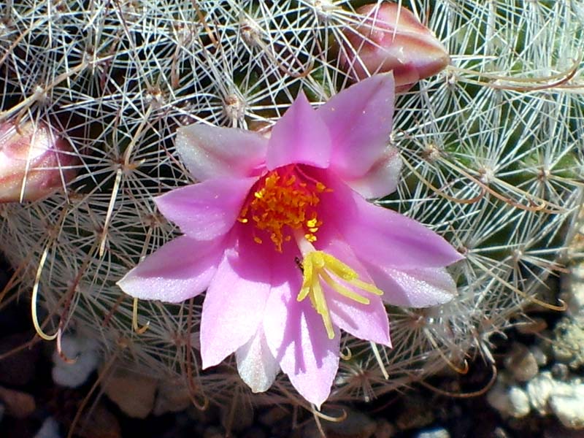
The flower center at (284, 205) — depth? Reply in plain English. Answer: I'd estimate 4 inches.
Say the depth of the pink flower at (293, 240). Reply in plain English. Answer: The camera is 4 inches from the pink flower at (293, 240).
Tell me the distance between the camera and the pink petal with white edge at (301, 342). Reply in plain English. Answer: Roughly 4 inches.
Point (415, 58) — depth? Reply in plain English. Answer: Somewhere near 4 inches.
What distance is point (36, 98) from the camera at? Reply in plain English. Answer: Its depth is about 4 inches.
